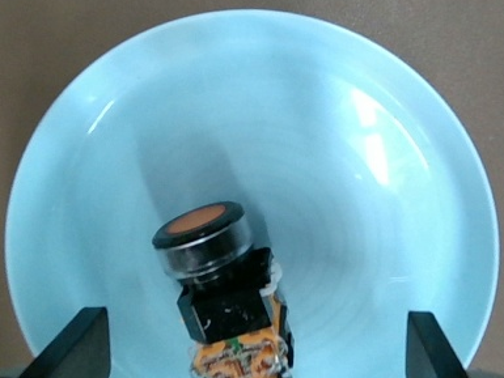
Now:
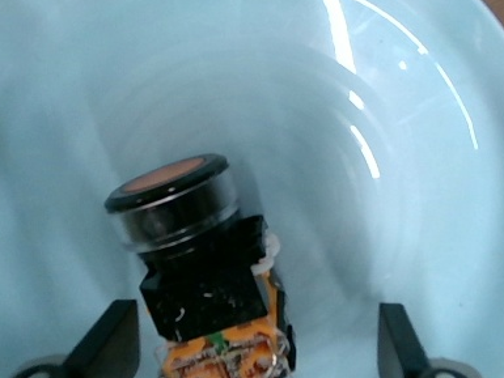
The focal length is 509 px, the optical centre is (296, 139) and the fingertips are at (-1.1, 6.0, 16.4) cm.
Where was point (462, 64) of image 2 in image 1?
[425, 134]
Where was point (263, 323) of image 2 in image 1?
[268, 332]
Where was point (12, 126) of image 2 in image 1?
[82, 176]
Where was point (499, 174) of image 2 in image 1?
[454, 217]
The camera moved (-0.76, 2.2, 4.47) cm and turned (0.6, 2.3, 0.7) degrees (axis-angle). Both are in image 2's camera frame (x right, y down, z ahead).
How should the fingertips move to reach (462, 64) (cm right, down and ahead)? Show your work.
In image 1: (425, 134)
Lens distortion: small
Corrected for the turn = (425, 134) rotated by (-0.6, -2.3, -0.7) degrees = (403, 138)
Shift in y = 138 - 64 = 74 px
Pixels from centre = 138 - 139 = -1 px
Depth = (focal length * move down - pixels from centre * move ahead) / shift = (509 * 2.2 - (-1) * 4.47) / 74 = (1119.8 - (-4.47)) / 74 = 1124.27 / 74 = 15.2 cm
Right of the camera = (x - centre x) * depth / focal length = (462 - 296) * 15.2 / 509 = 5.0 cm
Down from the camera = (y - centre y) * depth / focal length = (64 - 139) * 15.2 / 509 = -2.2 cm
Offset = (right, down, depth) - fingertips = (5.0, -2.2, 15.2) - (-1.1, 6.0, 16.4) = (6.1, -8.2, -1.2) cm
Between the fingers? no
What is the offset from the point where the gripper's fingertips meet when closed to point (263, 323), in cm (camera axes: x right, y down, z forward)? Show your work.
In image 1: (268, 332)
Lens distortion: small, but the parallax is too slight for a reliable depth
Depth by eye ≈ 13.7 cm
Right of the camera = (x - centre x) * depth / focal length = (263 - 296) * 13.7 / 509 = -0.9 cm
Down from the camera = (y - centre y) * depth / focal length = (323 - 139) * 13.7 / 509 = 5.0 cm
Offset = (right, down, depth) - fingertips = (-0.9, 5.0, 13.7) - (-1.1, 6.0, 16.4) = (0.2, -1.0, -2.7) cm
Between the fingers? maybe
